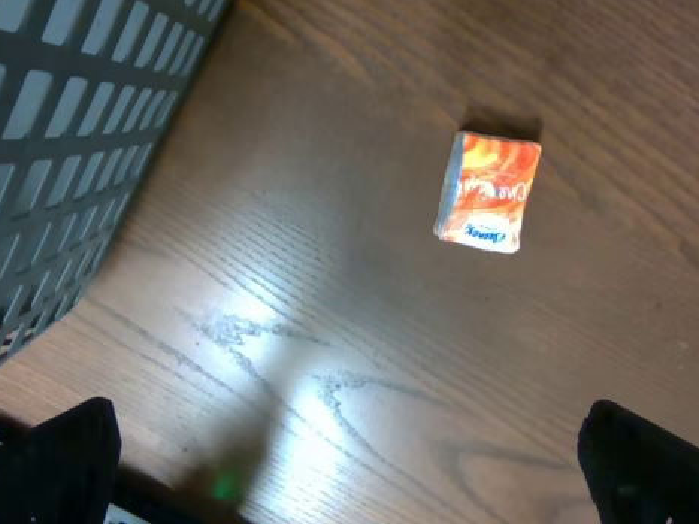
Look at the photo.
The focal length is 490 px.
Question: How far is the box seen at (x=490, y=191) from where the fingertips are? (Unit: cm) Round it.
Answer: Around 25 centimetres

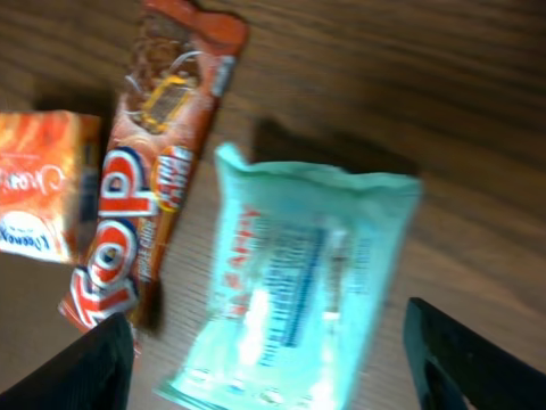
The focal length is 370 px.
Question: How far is the teal packet from where the fingertips are? (Unit: cm) Round it.
Answer: Around 5 centimetres

